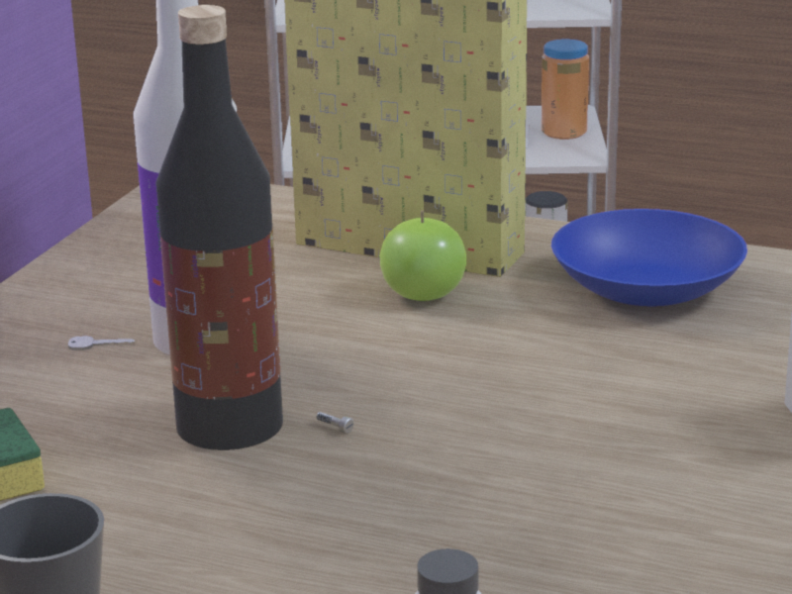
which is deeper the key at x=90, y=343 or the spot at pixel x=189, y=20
The key at x=90, y=343, I'd say.
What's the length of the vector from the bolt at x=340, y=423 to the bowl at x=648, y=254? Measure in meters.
Just about 0.4 m.
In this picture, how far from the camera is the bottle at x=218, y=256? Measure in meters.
The bottle at x=218, y=256 sits about 1.2 m away.
